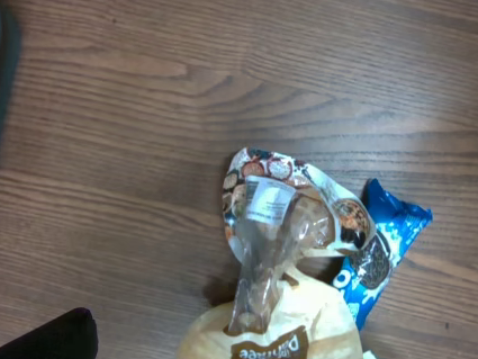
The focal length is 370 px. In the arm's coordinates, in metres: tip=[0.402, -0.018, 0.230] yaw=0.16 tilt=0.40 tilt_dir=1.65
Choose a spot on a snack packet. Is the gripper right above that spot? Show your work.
Snack packet: at (271, 348)
Going straight down, the gripper lands at: (274, 231)
Gap right in the picture: about 0.000 m
Gap up in the picture: about -0.094 m
Picture right, in the arm's axes = (cos(yaw), sin(yaw)) = (cos(0.16), sin(0.16)) = (0.987, 0.159)
Picture up, in the arm's axes = (-sin(yaw), cos(yaw)) = (-0.159, 0.987)
Move = gap right * picture right + gap up * picture up = 0.000 * (0.987, 0.159) + (-0.094) * (-0.159, 0.987) = (0.015, -0.093) m
New position = tip + move = (0.402, -0.018) + (0.015, -0.093) = (0.417, -0.111) m
Length of the move = sqrt(0.015^2 + (-0.093)^2) = 0.094 m
Lined up (within 0.02 m)? 0.094 >= 0.02, so no
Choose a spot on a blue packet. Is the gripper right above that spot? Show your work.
Blue packet: at (400, 217)
Going straight down, the gripper lands at: (274, 231)
Gap right in the picture: about 0.104 m
Gap up in the picture: about 0.011 m
Picture right, in the arm's axes = (cos(yaw), sin(yaw)) = (cos(0.16), sin(0.16)) = (0.987, 0.159)
Picture up, in the arm's axes = (-sin(yaw), cos(yaw)) = (-0.159, 0.987)
Move = gap right * picture right + gap up * picture up = 0.104 * (0.987, 0.159) + 0.011 * (-0.159, 0.987) = (0.101, 0.027) m
New position = tip + move = (0.402, -0.018) + (0.101, 0.027) = (0.503, 0.009) m
Length of the move = sqrt(0.101^2 + 0.027^2) = 0.105 m
Lined up (within 0.02 m)? 0.105 >= 0.02, so no
